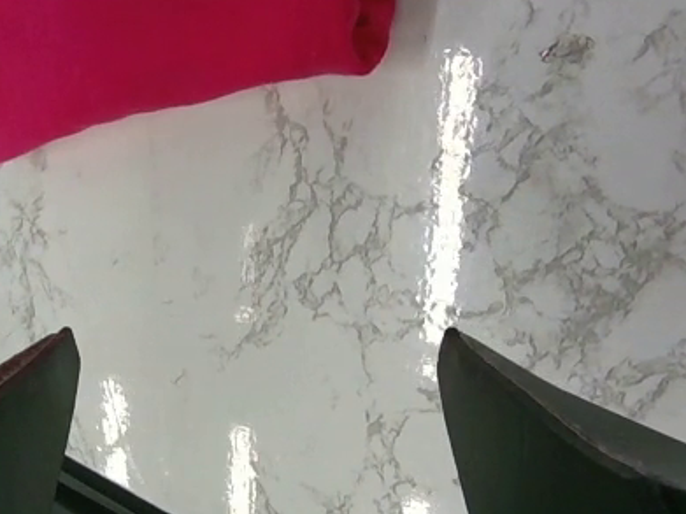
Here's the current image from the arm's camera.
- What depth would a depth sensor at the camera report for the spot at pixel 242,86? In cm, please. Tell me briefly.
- Measured from the camera, the spot at pixel 242,86 is 22.3 centimetres away.
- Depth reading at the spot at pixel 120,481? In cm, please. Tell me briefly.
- The distance from the camera to the spot at pixel 120,481 is 35.0 centimetres.
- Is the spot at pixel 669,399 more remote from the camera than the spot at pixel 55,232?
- no
